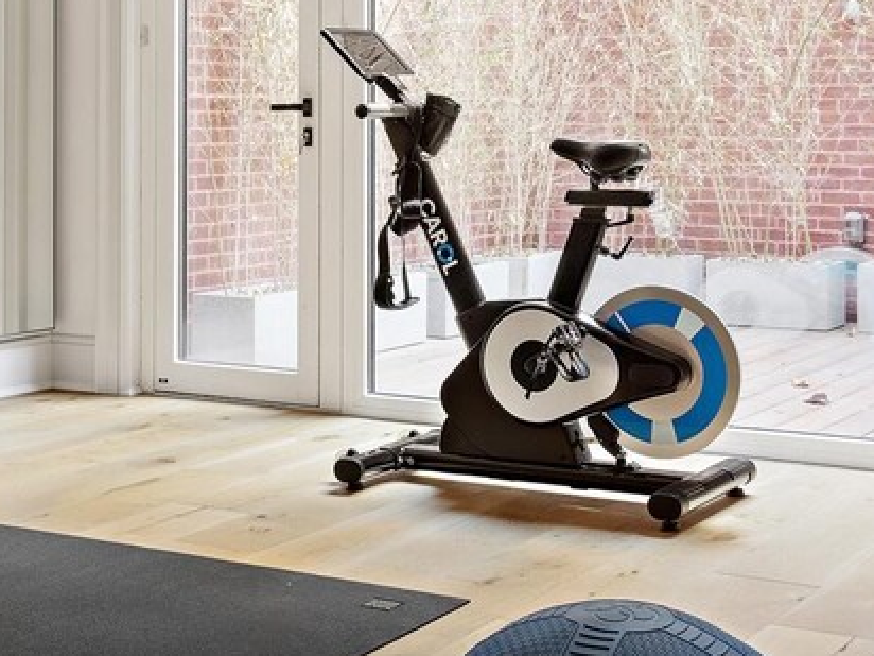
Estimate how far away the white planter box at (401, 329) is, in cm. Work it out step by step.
Endpoints: (423, 299), (376, 354)
Real size: about 24.3 cm
Size in pixels = sqrt((423 - 376)^2 + (354 - 299)^2) = 72 px
Focal length: about 1740 px
Depth = focal length * real size / size in pixels = 1740 * 24.3 / 72 = 587.2 cm
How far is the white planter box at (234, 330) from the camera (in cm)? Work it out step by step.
Endpoints: (185, 331), (297, 331)
Real size: about 39.7 cm
Size in pixels = 297 - 185 = 112 px
Depth = focal length * real size / size in pixels = 1740 * 39.7 / 112 = 616.8 cm
